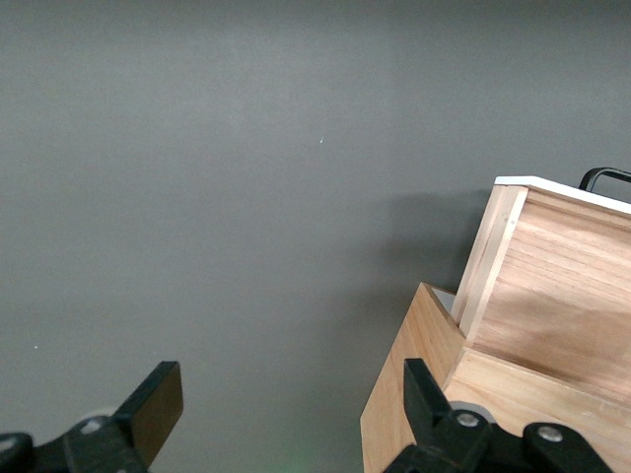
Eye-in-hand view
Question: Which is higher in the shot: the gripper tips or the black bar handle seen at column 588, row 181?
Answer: The black bar handle seen at column 588, row 181 is higher in the shot.

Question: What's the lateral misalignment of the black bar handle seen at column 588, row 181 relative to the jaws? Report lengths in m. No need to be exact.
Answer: Just about 0.29 metres to the right.

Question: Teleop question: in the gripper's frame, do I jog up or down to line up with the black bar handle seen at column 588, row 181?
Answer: For pointing at the black bar handle seen at column 588, row 181, the required vertical shift in gripper coordinates is up.

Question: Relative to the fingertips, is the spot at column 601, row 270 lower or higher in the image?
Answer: The spot at column 601, row 270 is higher in the image.

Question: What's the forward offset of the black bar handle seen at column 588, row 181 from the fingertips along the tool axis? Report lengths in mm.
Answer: The black bar handle seen at column 588, row 181 is 235 millimetres ahead.

